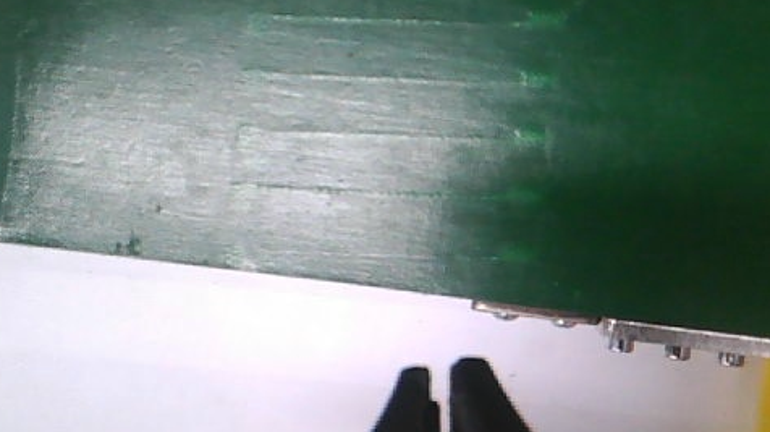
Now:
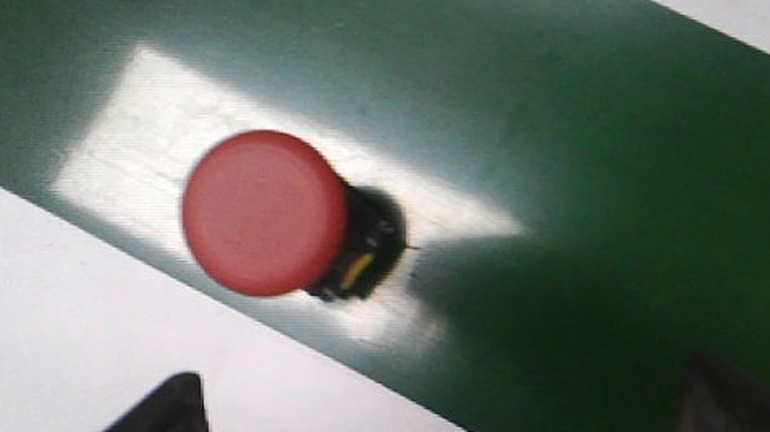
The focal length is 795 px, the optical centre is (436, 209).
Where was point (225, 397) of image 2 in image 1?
[14, 346]
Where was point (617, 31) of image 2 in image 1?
out of view
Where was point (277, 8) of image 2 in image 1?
out of view
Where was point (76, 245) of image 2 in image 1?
out of view
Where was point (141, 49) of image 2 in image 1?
out of view
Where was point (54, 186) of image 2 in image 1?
out of view
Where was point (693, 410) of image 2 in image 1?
on the gripper
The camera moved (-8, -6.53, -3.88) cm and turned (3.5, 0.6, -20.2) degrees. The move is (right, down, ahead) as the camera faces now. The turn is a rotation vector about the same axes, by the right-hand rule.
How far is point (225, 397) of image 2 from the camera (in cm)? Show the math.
Same point in image 1: (14, 346)
Lens distortion: small
With the camera's turn undone = (14, 346) rotated by (-3.5, -0.6, 20.2) degrees = (-30, 238)
Parallax in x = -30 - 225 = -255 px
Pixels from centre = -30 - 436 = -466 px
Depth = (focal length * move right - pixels from centre * move ahead) / parallax = (795 * (-8) - (-466) * (-3.88)) / (-255) = (-6360 - 1808.08) / (-255) = -8168.08 / (-255) = 32.0 cm
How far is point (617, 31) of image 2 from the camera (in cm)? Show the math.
Same point in image 1: out of view, so can't triangulate
Depth ≈ 25.2 cm
